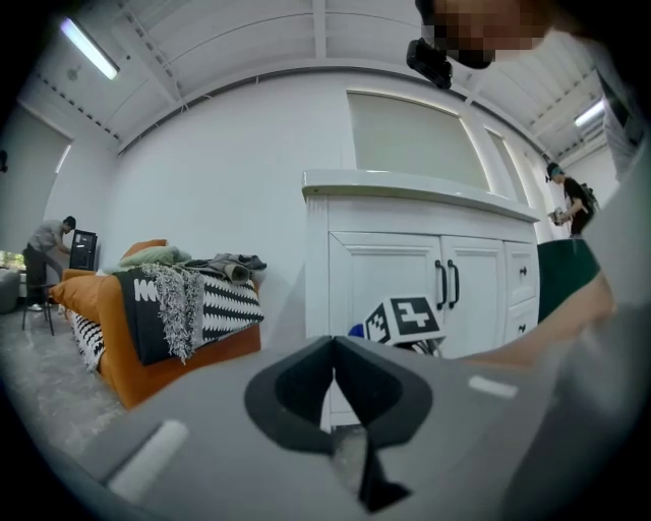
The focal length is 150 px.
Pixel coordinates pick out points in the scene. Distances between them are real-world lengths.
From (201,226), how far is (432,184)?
1.222m

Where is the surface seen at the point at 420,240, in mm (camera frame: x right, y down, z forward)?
(225, -47, 337)

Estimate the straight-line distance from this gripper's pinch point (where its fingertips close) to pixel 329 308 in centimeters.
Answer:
21.2

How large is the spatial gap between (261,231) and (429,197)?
812 millimetres

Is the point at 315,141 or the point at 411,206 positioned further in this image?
the point at 315,141

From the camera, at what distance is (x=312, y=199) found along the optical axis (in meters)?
0.341

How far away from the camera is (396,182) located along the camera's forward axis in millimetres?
310

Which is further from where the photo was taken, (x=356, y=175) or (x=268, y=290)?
(x=268, y=290)

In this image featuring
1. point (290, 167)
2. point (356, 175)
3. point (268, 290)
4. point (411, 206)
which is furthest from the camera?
point (290, 167)

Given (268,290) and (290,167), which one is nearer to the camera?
(268,290)

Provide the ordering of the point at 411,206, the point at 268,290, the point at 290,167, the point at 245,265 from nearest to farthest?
the point at 411,206 → the point at 245,265 → the point at 268,290 → the point at 290,167

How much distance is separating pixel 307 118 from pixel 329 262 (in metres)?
1.316

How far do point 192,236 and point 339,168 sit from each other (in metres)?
1.080

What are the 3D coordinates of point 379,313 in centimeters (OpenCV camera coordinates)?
(6.4, 6.6, 17.6)

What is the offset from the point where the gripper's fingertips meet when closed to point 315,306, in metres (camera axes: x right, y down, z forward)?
(-0.033, 0.046, 0.205)

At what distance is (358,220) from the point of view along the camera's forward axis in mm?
339

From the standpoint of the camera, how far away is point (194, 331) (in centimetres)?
28.5

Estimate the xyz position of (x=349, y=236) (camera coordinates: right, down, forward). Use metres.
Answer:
(0.048, -0.052, 0.334)

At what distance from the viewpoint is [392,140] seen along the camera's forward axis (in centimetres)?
109.0

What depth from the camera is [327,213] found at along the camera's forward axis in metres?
0.338

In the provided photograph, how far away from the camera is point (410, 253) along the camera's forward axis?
33.5cm

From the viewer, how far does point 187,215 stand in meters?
0.857

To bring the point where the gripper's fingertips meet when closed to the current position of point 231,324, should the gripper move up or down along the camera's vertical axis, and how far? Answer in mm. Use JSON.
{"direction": "down", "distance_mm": 159}

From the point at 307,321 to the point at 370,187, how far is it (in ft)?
1.058

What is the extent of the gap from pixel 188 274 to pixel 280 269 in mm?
488

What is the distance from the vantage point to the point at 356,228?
337 mm

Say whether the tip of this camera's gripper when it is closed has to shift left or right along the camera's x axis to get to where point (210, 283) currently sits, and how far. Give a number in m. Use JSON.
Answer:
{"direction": "left", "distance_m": 0.365}
